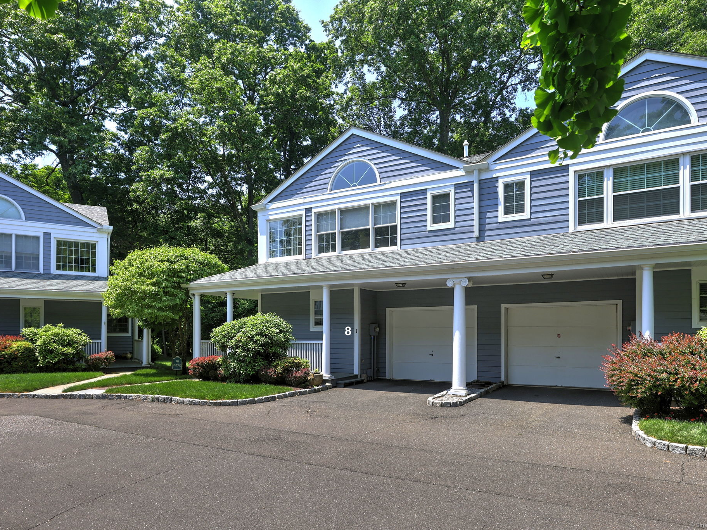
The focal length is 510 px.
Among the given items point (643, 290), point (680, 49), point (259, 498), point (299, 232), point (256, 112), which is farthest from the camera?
point (256, 112)

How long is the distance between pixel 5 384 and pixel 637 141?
17.9m

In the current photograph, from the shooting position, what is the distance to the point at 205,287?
1686 cm

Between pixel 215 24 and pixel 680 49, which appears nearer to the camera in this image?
pixel 680 49

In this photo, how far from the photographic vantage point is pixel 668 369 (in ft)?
27.4

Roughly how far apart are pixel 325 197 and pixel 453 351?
23.4 feet

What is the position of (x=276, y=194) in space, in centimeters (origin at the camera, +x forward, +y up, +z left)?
(1851, 259, 281)

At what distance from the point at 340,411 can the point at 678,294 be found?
8.10 metres

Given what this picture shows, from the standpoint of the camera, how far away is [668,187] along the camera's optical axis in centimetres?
1186

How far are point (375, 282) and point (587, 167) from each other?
6.17 meters

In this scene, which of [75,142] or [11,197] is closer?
[11,197]

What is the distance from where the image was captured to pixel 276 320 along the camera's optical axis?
14591 mm

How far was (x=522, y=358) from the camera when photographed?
1425 centimetres

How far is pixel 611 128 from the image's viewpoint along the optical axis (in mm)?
12654

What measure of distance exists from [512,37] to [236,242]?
18.6 m

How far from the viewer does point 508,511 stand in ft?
16.5

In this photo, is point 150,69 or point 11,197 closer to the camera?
point 11,197

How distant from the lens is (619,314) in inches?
508

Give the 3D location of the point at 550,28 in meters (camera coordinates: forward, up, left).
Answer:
(2.32, 1.09, -0.91)

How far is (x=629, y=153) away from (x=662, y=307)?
3.79 m

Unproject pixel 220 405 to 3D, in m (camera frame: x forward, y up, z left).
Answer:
(11.64, -3.23, 3.04)

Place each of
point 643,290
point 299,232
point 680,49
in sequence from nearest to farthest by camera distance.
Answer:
point 643,290 < point 299,232 < point 680,49

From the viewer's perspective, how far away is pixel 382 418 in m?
9.97
